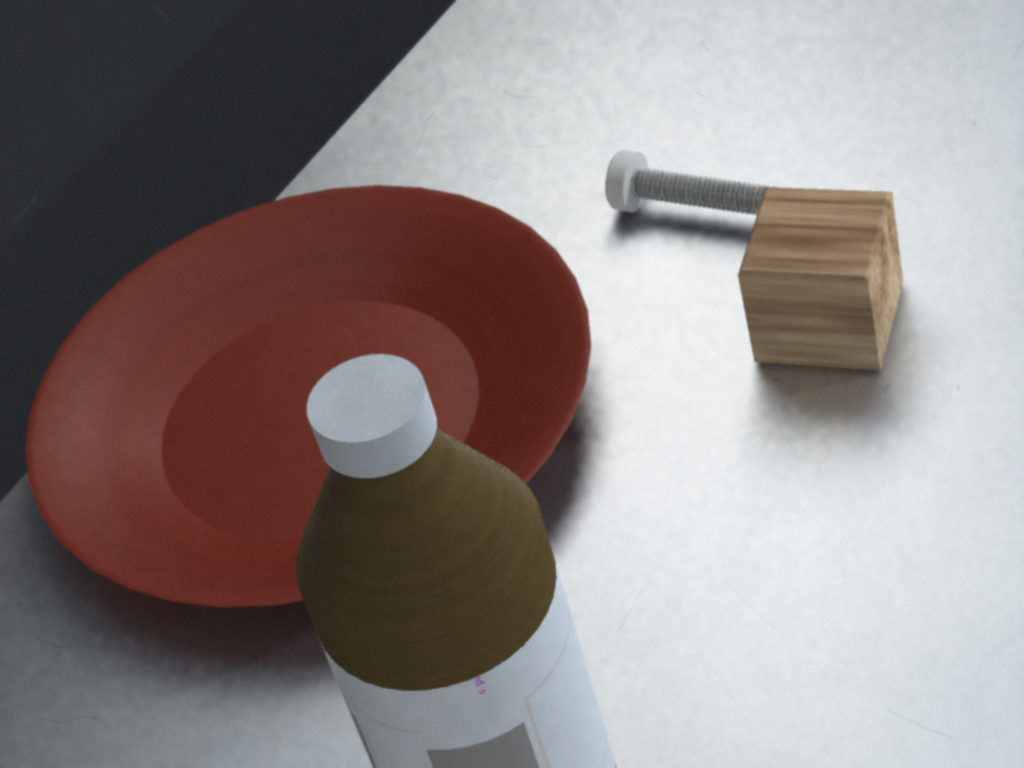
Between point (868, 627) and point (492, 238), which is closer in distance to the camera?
point (868, 627)

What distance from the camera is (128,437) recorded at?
2.820 feet

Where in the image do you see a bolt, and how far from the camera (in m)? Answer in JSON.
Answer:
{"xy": [674, 187], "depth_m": 0.884}

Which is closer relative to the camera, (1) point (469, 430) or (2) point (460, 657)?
(2) point (460, 657)

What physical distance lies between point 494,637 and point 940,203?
1.087 ft

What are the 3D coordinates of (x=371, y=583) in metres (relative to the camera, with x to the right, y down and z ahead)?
(-0.035, 0.050, 0.602)

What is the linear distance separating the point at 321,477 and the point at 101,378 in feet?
0.33

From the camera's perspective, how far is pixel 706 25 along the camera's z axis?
0.97m

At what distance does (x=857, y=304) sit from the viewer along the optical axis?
0.80 meters

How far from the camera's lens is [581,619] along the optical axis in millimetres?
768

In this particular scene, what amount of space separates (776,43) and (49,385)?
31.8 centimetres

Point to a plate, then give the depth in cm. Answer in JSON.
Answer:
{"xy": [236, 358], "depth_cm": 88.4}

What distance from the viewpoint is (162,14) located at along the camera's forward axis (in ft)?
3.74

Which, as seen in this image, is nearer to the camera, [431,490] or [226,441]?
[431,490]

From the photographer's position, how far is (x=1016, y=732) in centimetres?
70.4

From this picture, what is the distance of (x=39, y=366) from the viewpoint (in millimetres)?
1133

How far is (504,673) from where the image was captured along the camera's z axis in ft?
2.04

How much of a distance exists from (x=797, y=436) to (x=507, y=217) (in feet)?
0.48

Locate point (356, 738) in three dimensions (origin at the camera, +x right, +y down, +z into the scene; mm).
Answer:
(-49, 112, 753)
